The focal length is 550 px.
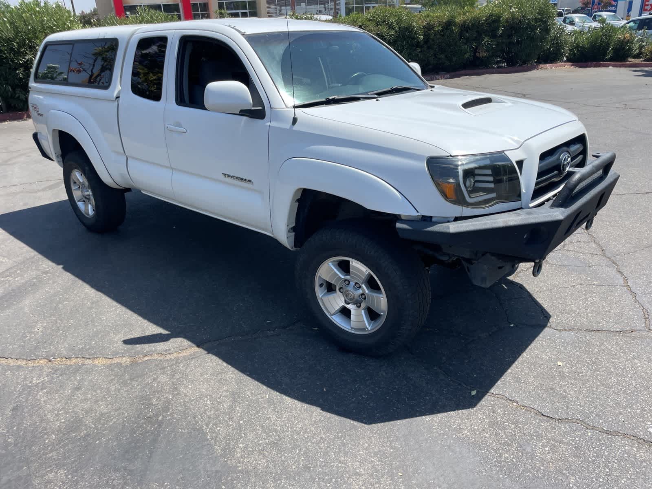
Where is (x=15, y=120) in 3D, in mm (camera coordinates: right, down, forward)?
(-7359, -2952, 12938)

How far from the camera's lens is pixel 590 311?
12.9 feet

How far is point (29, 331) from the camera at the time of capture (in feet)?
13.0

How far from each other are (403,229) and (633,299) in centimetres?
226

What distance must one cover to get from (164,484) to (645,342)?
3.04 m

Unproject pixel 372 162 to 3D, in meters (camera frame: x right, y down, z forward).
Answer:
(0.26, -0.45, 3.04)

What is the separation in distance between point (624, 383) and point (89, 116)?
15.8 feet

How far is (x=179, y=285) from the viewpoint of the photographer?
4586 mm

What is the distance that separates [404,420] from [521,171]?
1.51 m

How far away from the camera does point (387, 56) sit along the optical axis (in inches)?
179

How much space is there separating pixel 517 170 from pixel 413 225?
66 cm

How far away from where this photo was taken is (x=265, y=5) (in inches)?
1663

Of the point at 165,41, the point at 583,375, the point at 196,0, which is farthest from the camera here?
the point at 196,0

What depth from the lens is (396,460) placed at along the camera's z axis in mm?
2693

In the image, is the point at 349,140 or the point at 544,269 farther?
the point at 544,269

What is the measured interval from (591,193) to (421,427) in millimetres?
1678

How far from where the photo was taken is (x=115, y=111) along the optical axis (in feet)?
15.6

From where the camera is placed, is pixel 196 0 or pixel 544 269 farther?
pixel 196 0

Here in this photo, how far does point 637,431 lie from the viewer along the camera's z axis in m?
2.80

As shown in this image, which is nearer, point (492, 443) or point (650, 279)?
point (492, 443)

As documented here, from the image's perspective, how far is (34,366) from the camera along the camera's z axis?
3557mm

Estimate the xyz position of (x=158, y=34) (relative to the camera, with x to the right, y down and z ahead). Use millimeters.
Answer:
(-1348, -1695, 4395)

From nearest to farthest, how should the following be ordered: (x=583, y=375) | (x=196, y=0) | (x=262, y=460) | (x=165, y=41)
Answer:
(x=262, y=460) < (x=583, y=375) < (x=165, y=41) < (x=196, y=0)
